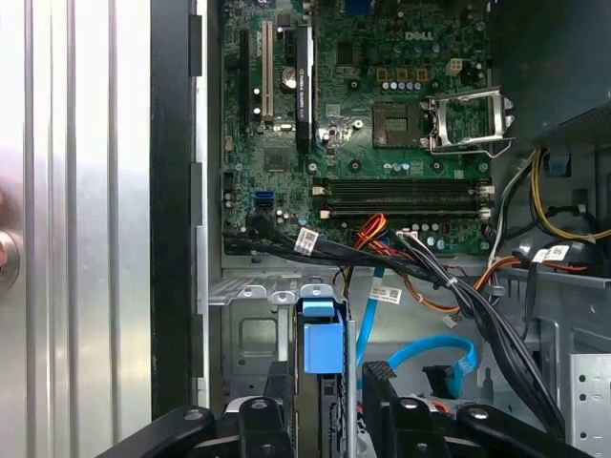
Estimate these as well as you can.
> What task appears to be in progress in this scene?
A robot or hand-held gripper appears to be working on the internal components of an open desktop computer.
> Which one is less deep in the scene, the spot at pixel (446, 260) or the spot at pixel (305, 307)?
The spot at pixel (305, 307).
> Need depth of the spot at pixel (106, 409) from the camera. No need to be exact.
354 millimeters.
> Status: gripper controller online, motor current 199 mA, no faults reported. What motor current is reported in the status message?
199 mA.
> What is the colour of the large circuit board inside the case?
Green.
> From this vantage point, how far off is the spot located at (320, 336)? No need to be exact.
201 millimeters.
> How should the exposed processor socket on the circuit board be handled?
Avoid touching the contacts inside the socket, as they are delicate and easily damaged.
